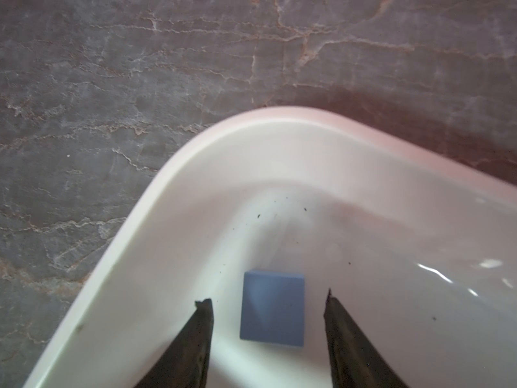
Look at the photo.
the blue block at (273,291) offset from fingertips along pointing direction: 1 cm
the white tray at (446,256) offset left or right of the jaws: 8 cm right
